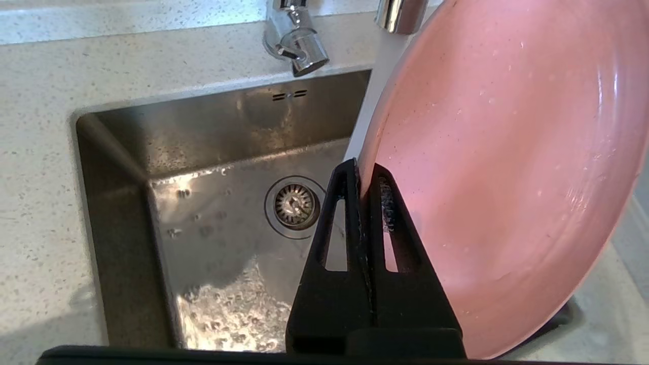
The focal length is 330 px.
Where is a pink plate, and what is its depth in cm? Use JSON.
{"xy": [512, 114], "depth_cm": 17.5}
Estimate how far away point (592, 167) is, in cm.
20.1
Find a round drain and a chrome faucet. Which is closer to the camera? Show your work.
Round drain: at (296, 194), depth ≈ 61.7 cm
Chrome faucet: at (291, 38), depth ≈ 37.0 cm
Compare the depths: 37.0 < 61.7
Closer: chrome faucet
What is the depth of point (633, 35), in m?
0.166
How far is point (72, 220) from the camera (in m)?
0.319
